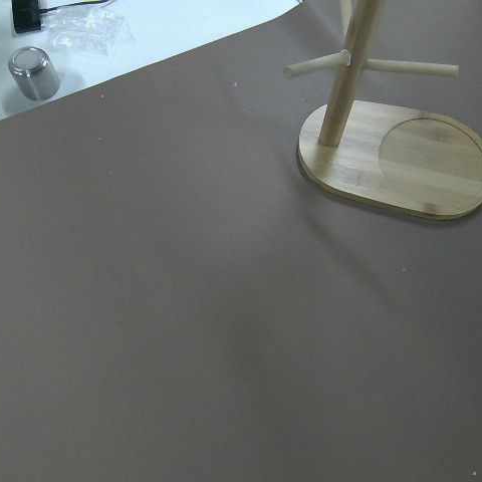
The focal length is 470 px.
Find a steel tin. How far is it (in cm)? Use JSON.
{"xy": [32, 72], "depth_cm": 64.6}
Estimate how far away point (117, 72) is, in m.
0.702
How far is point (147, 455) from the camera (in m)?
0.397
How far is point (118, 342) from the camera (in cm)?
43.7
